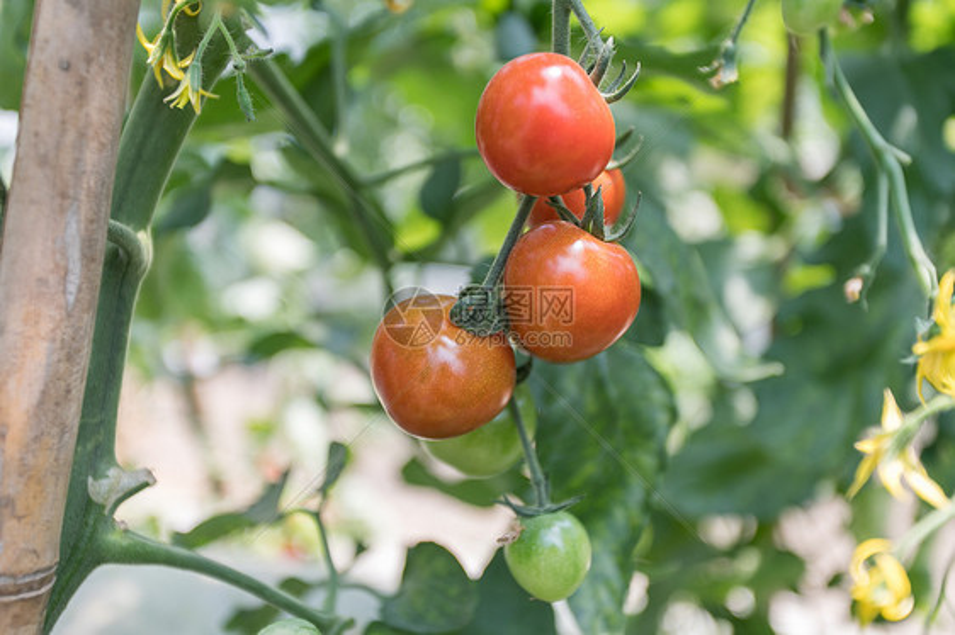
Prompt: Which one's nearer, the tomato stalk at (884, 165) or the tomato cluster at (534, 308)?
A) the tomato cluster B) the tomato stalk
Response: A)

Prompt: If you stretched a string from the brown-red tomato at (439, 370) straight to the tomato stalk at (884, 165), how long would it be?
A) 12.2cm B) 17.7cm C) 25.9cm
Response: A)

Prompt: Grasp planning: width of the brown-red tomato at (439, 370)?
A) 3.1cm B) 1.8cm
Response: A)

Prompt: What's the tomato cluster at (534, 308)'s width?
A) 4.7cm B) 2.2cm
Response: A)

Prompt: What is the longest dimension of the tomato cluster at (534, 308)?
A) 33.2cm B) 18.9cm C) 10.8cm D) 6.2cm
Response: C)

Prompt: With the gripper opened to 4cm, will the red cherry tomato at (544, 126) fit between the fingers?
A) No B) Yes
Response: B)

